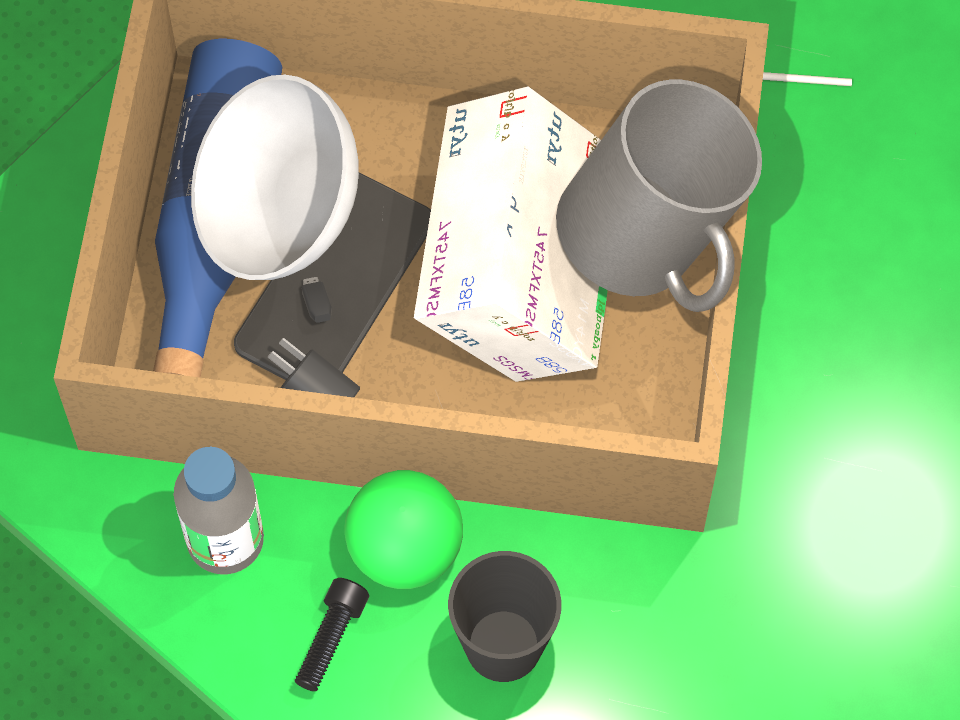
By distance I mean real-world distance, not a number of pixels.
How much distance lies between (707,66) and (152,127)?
1.190 ft

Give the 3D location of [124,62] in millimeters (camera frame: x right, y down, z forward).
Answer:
(-223, -187, 1856)

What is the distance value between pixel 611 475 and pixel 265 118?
321mm

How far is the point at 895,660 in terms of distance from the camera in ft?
6.005

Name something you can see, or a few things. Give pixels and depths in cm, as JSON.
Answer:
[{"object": "phone", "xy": [346, 279], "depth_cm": 191.7}, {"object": "bolt", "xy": [331, 629], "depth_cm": 181.9}]

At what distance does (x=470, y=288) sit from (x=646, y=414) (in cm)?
16.1

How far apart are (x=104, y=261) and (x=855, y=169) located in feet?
1.654

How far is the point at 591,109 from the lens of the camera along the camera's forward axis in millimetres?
1975

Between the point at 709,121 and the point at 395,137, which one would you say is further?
the point at 395,137

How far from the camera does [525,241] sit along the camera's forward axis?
1819 millimetres

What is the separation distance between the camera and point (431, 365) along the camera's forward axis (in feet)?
6.244

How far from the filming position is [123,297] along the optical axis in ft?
6.245

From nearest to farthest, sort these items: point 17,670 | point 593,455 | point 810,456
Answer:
point 593,455 → point 810,456 → point 17,670

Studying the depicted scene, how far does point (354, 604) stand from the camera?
182.1 cm

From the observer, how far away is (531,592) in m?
1.801

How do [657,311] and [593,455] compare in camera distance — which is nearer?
[593,455]

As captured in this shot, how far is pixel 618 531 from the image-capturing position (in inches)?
73.34

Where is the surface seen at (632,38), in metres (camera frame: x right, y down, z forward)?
(0.097, -0.204, 1.883)
